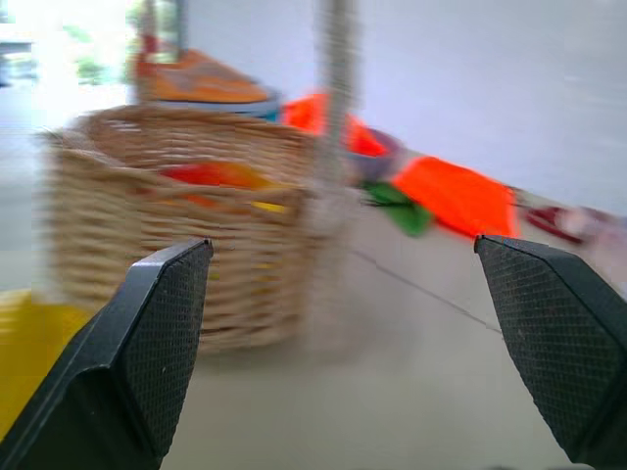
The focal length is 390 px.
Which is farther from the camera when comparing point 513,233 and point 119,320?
point 513,233

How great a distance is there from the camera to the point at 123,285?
0.07m

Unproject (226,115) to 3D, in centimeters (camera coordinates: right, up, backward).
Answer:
(-7.3, 10.6, -34.3)

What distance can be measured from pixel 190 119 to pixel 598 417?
0.34 meters

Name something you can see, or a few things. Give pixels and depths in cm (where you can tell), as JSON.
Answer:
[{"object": "basket", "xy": [177, 230], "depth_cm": 18.3}, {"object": "starfruit", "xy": [24, 347]}]

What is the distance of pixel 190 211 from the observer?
0.18 m

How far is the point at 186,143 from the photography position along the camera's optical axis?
34.0 cm

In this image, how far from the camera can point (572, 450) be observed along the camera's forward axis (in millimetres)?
67

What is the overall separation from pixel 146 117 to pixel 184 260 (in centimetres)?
27.0

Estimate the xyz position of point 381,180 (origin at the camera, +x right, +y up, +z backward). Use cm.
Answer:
(9.5, 7.0, -50.6)

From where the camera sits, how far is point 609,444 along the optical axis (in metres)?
0.06

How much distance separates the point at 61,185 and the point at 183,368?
0.540ft

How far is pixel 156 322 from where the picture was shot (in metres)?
0.07

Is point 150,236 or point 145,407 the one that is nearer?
point 145,407

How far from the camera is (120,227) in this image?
0.611 ft

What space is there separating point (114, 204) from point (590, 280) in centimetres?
18.4

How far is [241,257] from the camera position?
0.627ft
